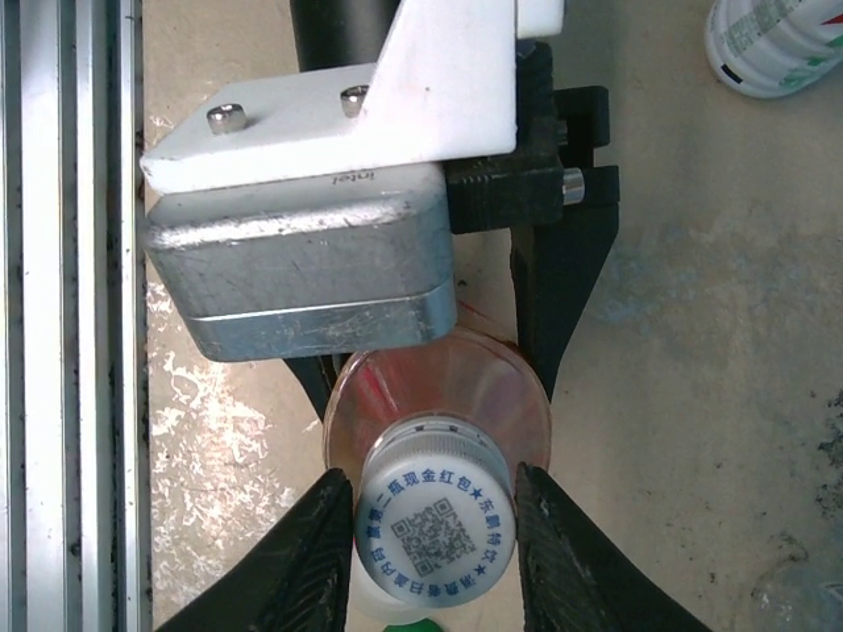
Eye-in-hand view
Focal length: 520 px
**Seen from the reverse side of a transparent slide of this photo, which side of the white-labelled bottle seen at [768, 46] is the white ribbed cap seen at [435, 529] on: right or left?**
right

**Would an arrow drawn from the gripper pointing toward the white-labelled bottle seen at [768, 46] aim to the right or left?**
right

